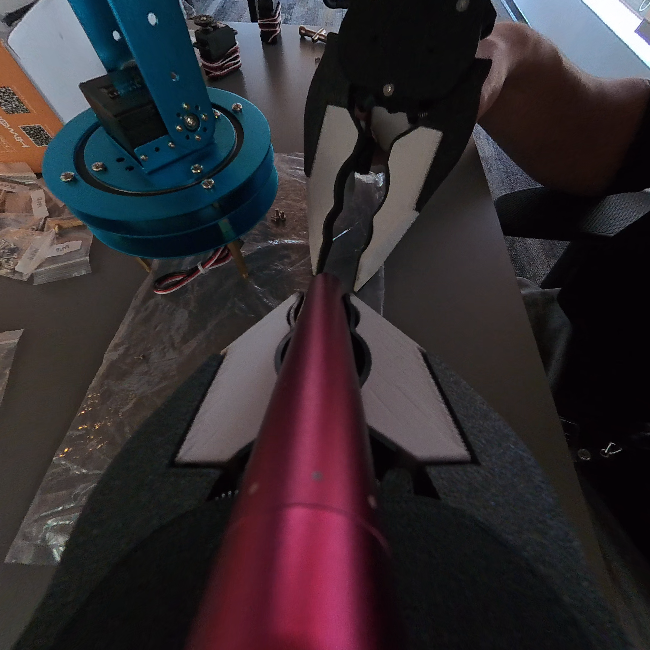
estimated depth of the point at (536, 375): 17.7 centimeters.
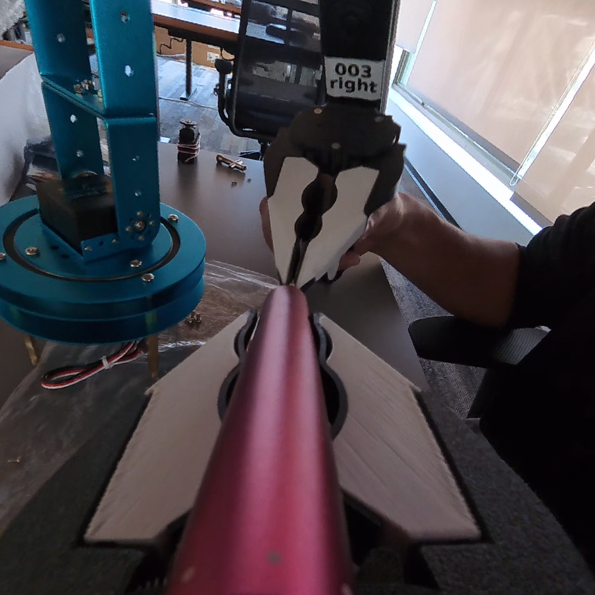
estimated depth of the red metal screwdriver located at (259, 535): 4.7 centimeters.
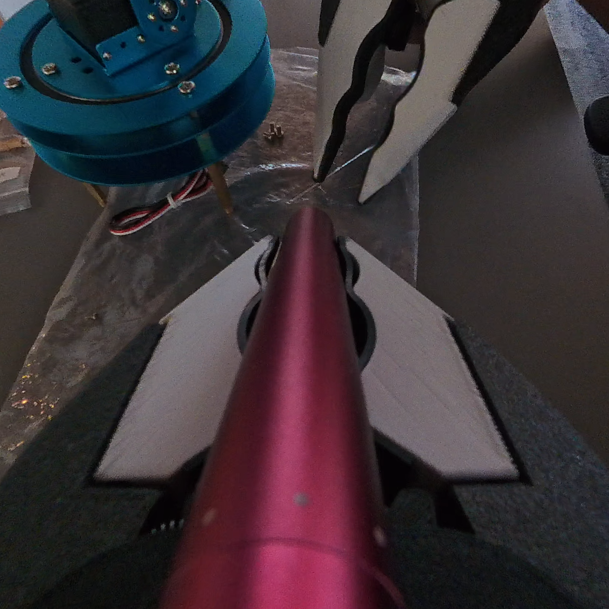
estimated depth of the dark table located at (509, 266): 19.7 centimeters.
